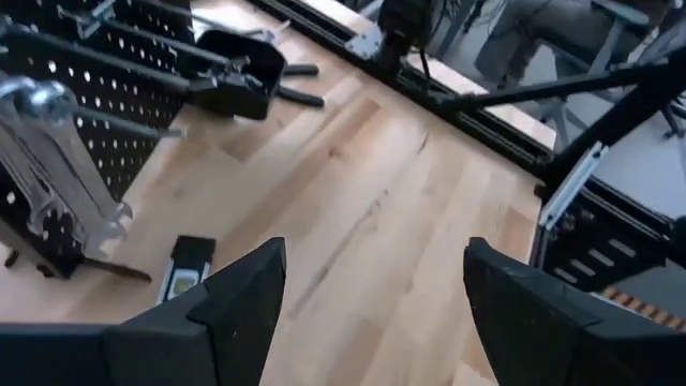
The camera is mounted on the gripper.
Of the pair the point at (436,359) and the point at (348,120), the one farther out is the point at (348,120).
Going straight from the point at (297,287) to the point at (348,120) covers 0.294 meters.
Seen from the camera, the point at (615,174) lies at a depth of 2.164 meters.
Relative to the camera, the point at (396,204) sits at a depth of 0.491 meters.
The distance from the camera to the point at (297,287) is 0.381 meters.
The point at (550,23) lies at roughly 1.685 meters from the camera.
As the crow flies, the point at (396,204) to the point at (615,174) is 2.345 meters.
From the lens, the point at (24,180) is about 0.239 meters away.
